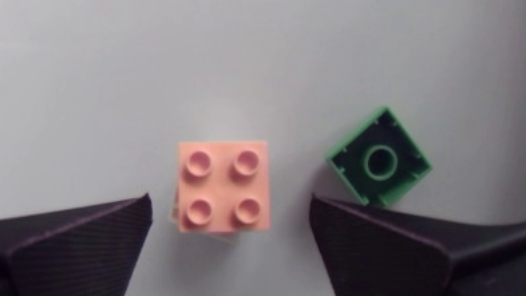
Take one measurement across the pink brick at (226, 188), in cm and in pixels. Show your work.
Real span ~ 3.1 cm
Edge pixels: (177, 188), (269, 188)
Apparent span = 269 - 177 = 92 px
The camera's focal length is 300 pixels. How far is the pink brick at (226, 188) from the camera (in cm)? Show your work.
Depth = focal length * real span / apparent span = 300 * 3.1 / 92 = 10.1 cm
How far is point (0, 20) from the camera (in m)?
0.20
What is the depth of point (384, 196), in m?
0.11
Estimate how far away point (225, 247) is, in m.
0.14
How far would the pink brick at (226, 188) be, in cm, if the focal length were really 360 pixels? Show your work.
Depth = focal length * real span / apparent span = 360 * 3.1 / 92 = 12.1 cm
